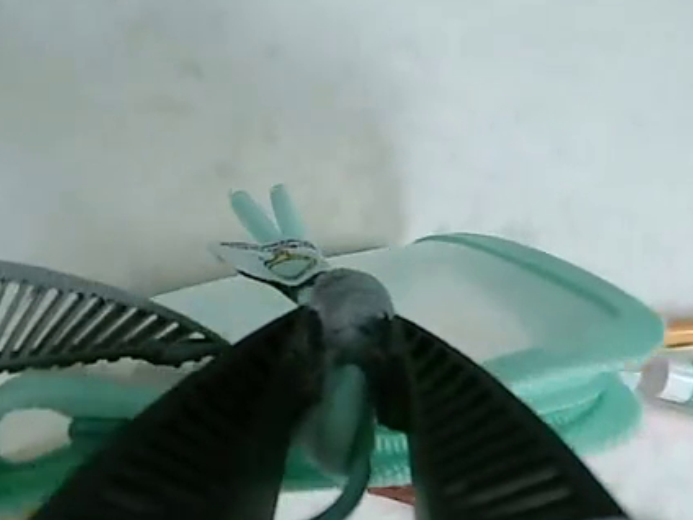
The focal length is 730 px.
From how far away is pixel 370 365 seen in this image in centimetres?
13.1

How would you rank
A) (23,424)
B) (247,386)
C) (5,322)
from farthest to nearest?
(23,424) > (5,322) > (247,386)

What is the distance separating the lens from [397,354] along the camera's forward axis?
125 mm

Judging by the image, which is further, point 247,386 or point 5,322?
point 5,322

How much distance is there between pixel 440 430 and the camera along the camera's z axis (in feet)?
0.343

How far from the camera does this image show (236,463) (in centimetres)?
9.9

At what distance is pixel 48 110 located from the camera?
340mm

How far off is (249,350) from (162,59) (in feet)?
0.853

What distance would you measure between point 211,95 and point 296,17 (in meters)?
0.058

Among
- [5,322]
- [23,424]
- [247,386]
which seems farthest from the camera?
[23,424]

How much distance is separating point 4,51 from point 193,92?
0.087 metres

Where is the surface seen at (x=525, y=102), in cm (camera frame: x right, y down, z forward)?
(8.9, -7.9, 36.1)

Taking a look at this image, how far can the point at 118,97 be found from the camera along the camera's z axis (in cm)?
34.4

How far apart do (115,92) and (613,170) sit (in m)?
0.243

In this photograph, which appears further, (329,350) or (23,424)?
(23,424)

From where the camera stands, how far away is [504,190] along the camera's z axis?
352mm

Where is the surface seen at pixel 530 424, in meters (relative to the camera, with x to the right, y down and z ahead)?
(0.026, 0.023, 0.104)

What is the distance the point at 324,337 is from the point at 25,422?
0.231 meters

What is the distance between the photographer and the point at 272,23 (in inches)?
14.03

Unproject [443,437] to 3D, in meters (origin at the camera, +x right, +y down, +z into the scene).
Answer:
(0.013, 0.024, 0.103)

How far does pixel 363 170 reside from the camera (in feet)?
1.141

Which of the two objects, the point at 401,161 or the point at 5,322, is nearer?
the point at 5,322

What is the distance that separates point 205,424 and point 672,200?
317mm
